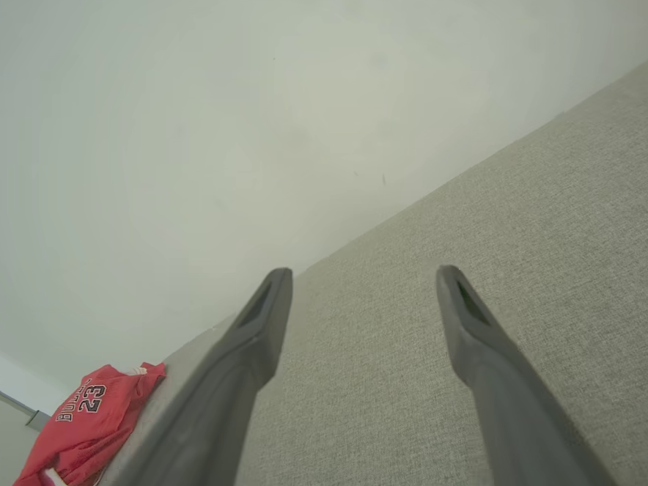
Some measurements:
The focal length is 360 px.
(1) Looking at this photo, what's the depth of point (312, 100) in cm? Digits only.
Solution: 57.6
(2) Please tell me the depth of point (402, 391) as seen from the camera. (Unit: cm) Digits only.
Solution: 22.4
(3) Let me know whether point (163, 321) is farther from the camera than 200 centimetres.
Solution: No.
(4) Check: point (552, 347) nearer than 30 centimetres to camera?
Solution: Yes.
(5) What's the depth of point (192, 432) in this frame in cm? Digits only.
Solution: 6.3
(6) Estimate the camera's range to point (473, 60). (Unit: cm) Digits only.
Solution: 50.0
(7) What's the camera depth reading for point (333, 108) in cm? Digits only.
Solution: 57.4
